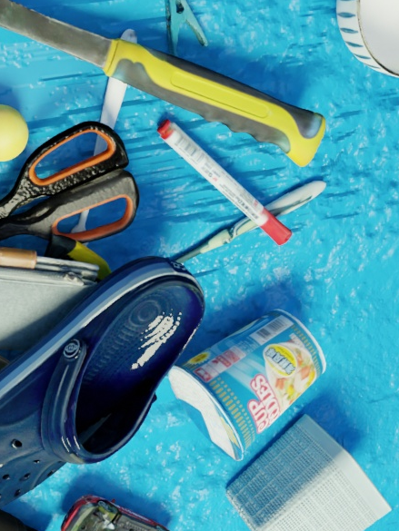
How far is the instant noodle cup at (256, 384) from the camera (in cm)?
71.5
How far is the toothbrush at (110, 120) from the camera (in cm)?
64.2
